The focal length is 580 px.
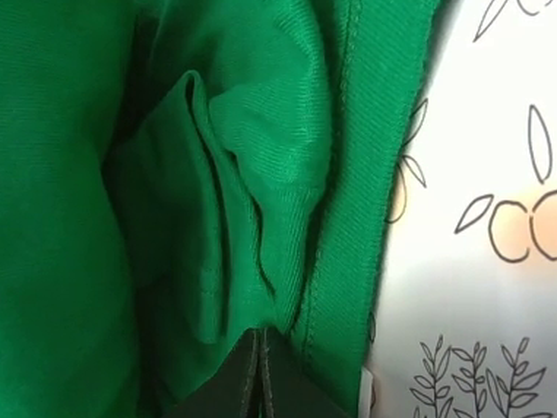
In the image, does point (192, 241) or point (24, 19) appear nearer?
point (24, 19)

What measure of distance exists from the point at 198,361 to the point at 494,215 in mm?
94

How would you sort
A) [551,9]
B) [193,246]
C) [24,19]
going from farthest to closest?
[193,246], [24,19], [551,9]

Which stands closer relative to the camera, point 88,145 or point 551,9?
point 551,9

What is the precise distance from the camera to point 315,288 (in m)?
0.119

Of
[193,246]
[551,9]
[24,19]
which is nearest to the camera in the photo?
[551,9]

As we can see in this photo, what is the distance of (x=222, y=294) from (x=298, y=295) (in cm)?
2.6

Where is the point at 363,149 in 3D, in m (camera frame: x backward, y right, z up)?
(-0.107, 0.015, 0.011)

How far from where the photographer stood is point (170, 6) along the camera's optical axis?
0.151m

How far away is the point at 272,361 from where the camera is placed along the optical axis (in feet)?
0.372

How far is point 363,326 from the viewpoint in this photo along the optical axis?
0.113m

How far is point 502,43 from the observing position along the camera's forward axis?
84 millimetres

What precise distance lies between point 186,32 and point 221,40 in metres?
0.017

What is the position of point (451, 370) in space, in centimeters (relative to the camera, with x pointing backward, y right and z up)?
(-9.5, 2.9, -2.7)

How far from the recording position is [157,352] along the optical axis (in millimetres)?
164

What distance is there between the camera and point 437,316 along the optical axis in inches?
3.83

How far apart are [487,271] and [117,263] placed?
8.2 cm

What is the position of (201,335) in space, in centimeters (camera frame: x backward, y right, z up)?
(-14.4, -2.0, -3.2)

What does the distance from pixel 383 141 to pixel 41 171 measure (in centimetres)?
6.7

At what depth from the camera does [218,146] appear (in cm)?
13.3

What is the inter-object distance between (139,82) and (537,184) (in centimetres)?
12.1

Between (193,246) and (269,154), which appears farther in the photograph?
(193,246)

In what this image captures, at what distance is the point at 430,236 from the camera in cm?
9.8
